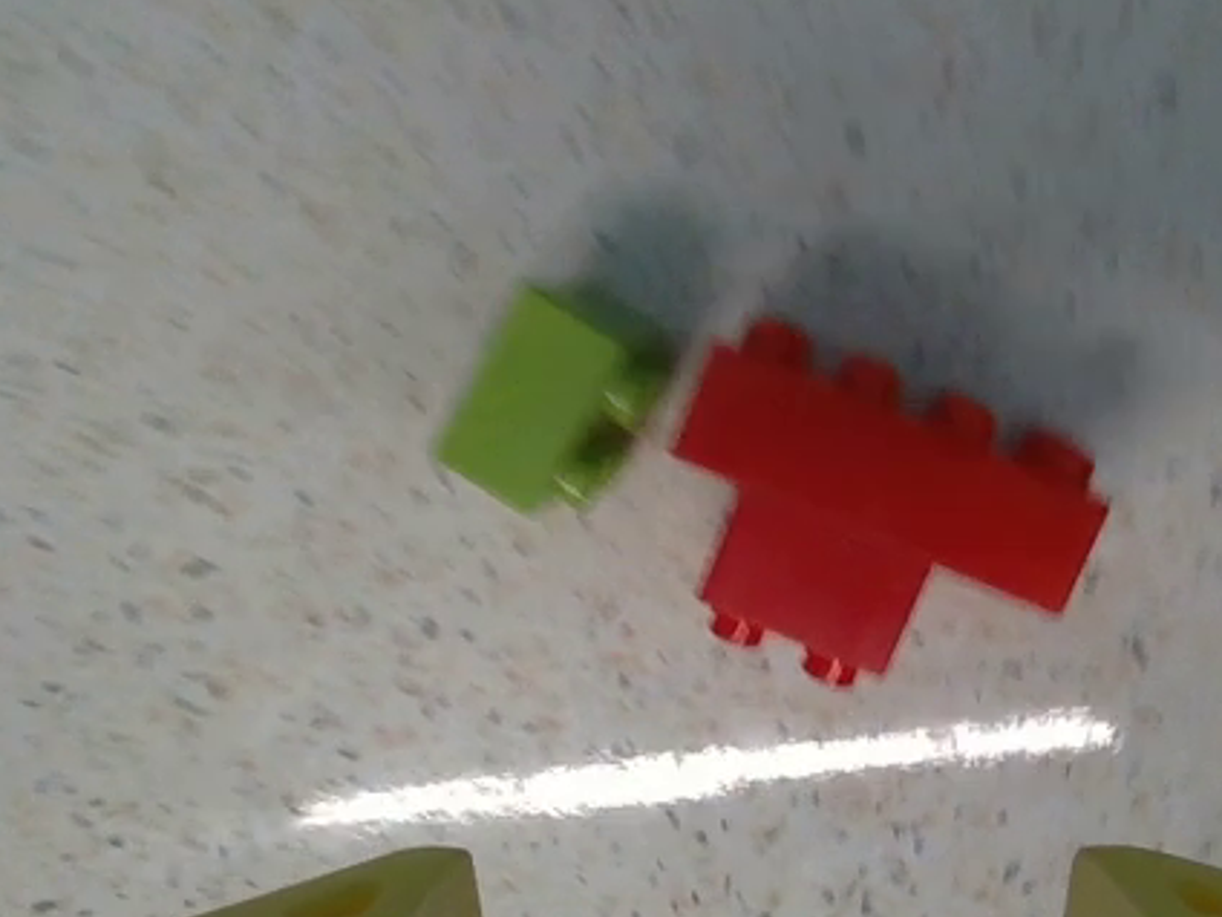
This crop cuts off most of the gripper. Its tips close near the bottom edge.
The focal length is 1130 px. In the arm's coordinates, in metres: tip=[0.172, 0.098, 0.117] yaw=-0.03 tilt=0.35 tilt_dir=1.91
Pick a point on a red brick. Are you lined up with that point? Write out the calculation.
Red brick: at (883, 485)
Where the gripper would land: (836, 641)
Gap right in the image ~ 0.007 m
Gap up in the image ~ 0.023 m
Image right, in the arm's axes = (cos(yaw), sin(yaw)) = (cos(-0.03), sin(-0.03)) = (1.000, -0.030)
Image up, in the arm's axes = (-sin(yaw), cos(yaw)) = (0.030, 1.000)
Move = gap right * image right + gap up * image up = 0.007 * (1.000, -0.030) + 0.023 * (0.030, 1.000) = (0.008, 0.023) m
Target = tip + move = (0.172, 0.098) + (0.008, 0.023) = (0.180, 0.121) m
Distance to move = sqrt(0.008**2 + 0.023**2) = 0.024 m
Lined up (within 0.02 m)? 0.024 >= 0.02, so no
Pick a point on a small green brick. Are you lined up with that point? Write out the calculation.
Small green brick: at (546, 399)
Where the gripper would land: (836, 641)
Gap right in the image ~ -0.044 m
Gap up in the image ~ 0.037 m
Image right, in the arm's axes = (cos(yaw), sin(yaw)) = (cos(-0.03), sin(-0.03)) = (1.000, -0.030)
Image up, in the arm's axes = (-sin(yaw), cos(yaw)) = (0.030, 1.000)
Move = gap right * image right + gap up * image up = -0.044 * (1.000, -0.030) + 0.037 * (0.030, 1.000) = (-0.043, 0.038) m
Target = tip + move = (0.172, 0.098) + (-0.043, 0.038) = (0.129, 0.136) m
Distance to move = sqrt((-0.043)**2 + 0.038**2) = 0.057 m
Lined up (within 0.02 m)? 0.057 >= 0.02, so no
